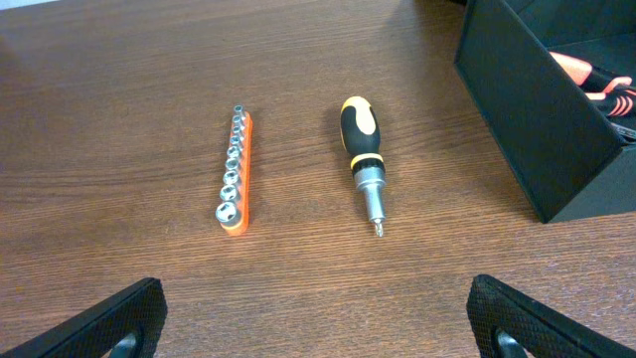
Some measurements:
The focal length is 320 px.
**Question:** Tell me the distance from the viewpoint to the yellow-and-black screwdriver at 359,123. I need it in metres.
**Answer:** 0.248 m

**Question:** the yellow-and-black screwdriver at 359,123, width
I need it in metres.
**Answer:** 0.022 m

